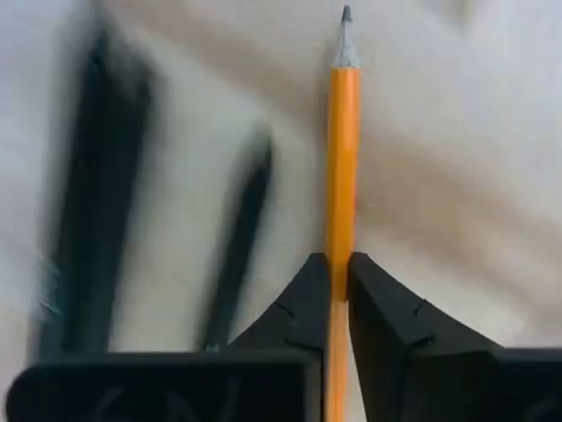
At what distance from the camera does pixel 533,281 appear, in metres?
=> 0.114
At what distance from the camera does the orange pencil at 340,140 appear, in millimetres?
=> 98
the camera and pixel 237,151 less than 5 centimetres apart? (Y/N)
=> N
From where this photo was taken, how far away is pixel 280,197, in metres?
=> 0.107
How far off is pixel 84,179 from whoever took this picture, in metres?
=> 0.104
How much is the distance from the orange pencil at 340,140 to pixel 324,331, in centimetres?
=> 5.2
